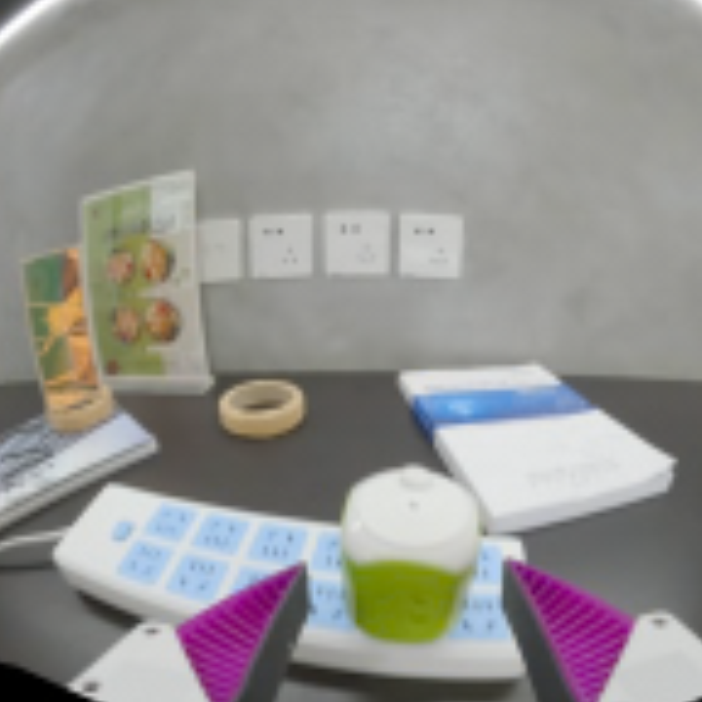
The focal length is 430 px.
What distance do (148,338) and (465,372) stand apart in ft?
1.498

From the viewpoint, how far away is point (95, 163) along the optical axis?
0.548 m

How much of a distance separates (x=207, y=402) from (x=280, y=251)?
228 millimetres

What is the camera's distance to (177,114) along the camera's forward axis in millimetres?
527

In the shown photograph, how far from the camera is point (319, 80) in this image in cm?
50.9

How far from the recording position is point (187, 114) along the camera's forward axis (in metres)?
0.527

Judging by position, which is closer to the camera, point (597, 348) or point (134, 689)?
point (134, 689)

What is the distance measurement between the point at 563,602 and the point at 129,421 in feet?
1.663

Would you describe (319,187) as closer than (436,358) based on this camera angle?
Yes

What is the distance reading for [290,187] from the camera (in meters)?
0.558

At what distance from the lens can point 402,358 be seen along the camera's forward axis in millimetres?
623

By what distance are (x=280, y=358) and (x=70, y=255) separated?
34.3 cm

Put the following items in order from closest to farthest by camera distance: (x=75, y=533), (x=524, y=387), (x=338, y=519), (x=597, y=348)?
1. (x=75, y=533)
2. (x=338, y=519)
3. (x=524, y=387)
4. (x=597, y=348)

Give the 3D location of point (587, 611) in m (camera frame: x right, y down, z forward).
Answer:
(0.068, 0.074, 0.092)

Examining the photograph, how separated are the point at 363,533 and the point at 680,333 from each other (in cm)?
71.6

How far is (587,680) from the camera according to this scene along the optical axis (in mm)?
61

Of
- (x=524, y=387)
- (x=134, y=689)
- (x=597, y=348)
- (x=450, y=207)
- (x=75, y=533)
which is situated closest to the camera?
(x=134, y=689)

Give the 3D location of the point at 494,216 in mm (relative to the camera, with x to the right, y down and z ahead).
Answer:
(195, -193, 555)

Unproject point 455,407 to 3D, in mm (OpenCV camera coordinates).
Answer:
(118, 62, 471)

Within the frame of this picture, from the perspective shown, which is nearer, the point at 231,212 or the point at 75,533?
the point at 75,533

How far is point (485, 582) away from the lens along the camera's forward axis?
8.46 inches

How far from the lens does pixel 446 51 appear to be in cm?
48.6

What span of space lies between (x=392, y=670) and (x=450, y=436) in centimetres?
25.6
